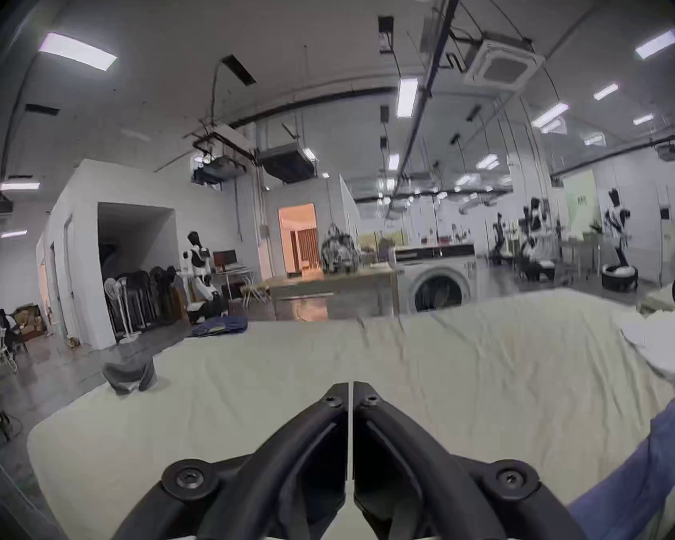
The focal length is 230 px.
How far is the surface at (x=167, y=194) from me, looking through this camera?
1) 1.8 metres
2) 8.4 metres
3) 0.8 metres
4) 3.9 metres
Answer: 4) 3.9 metres
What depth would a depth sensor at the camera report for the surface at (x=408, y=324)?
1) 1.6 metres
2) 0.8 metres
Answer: 2) 0.8 metres
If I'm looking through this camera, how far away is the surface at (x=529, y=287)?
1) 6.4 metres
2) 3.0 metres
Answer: 2) 3.0 metres
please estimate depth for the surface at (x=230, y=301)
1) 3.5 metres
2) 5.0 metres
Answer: 2) 5.0 metres
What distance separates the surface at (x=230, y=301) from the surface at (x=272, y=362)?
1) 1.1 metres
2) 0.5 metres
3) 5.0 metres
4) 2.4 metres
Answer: 3) 5.0 metres
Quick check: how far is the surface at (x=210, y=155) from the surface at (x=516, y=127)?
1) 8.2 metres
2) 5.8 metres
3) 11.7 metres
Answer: 1) 8.2 metres
